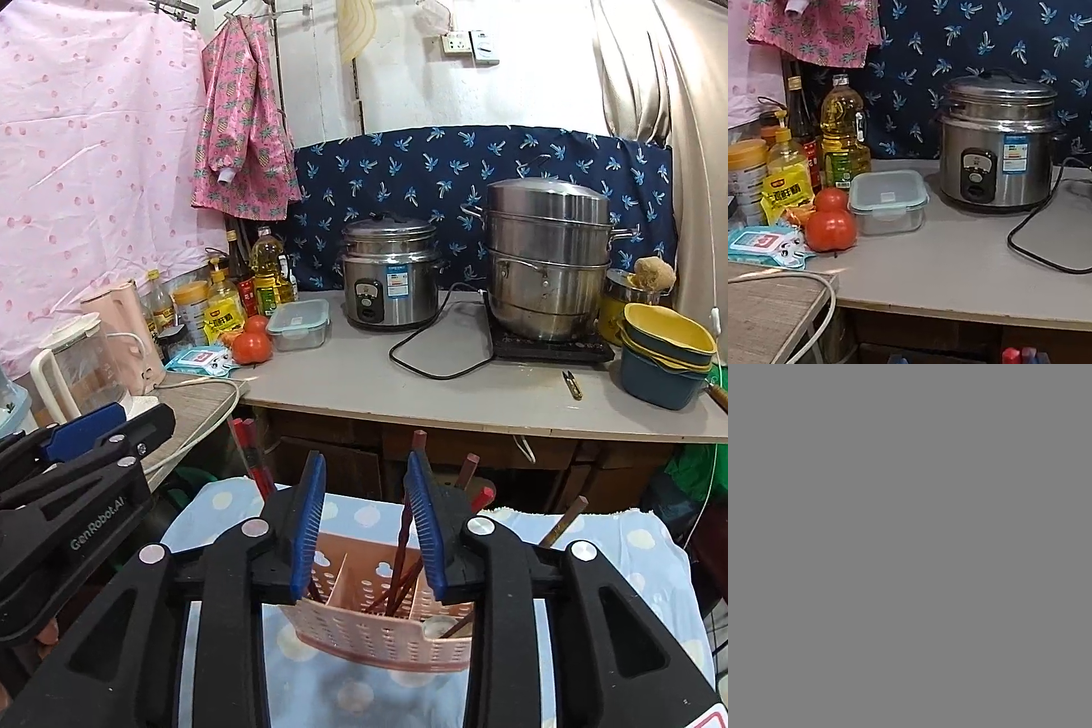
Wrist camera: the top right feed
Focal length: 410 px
Is it the spot at pixel (857, 141) or the rice cooker seen at (1001, 152) that's closer to the camera?
rice cooker seen at (1001, 152)

How far does the spot at pixel (958, 300) lie from the point of view of this shot in metres?
0.569

What is the depth value of the spot at pixel (734, 236) in metres?
0.724

Find the distance between the spot at pixel (984, 189) and the camera. In metres, please.
0.787

the depth at the spot at pixel (762, 251) in metres?
0.662

